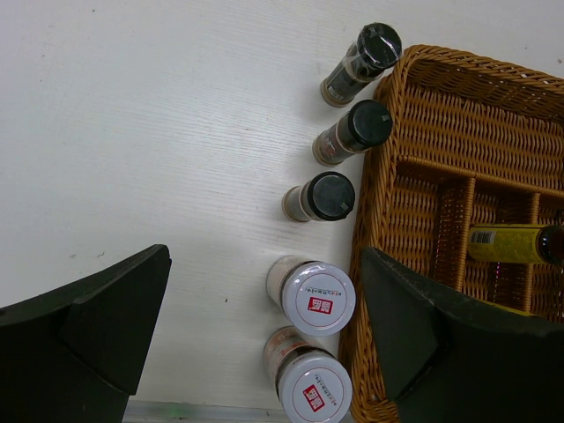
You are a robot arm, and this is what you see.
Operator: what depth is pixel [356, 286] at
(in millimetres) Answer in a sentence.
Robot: The distance between the camera and pixel [356, 286] comes out to 360 mm.
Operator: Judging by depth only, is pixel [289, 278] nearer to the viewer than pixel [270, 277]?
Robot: Yep
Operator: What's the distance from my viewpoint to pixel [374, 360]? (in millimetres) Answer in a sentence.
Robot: The distance from the camera to pixel [374, 360] is 383 mm.
